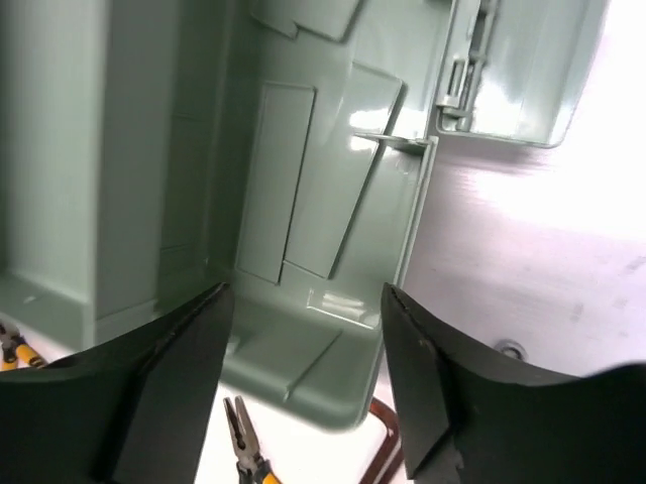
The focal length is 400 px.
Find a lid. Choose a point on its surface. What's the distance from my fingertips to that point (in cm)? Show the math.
Where the fingertips would meet: at (306, 292), depth ≈ 14.9 cm
Lid: at (519, 55), depth ≈ 17.1 cm
Forward = object depth − fingertip depth = 17.1 − 14.9 = 2.2 cm
Right of the fingertips ≈ 9.2 cm
Down from the fingertips ≈ -10.1 cm
Total distance = √(forward² + right² + down²) = √(2.2² + 9.2² + (-10.1)²) = 13.8 cm
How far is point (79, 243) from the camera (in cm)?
23.8
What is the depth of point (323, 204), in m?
0.317
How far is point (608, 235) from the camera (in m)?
0.248
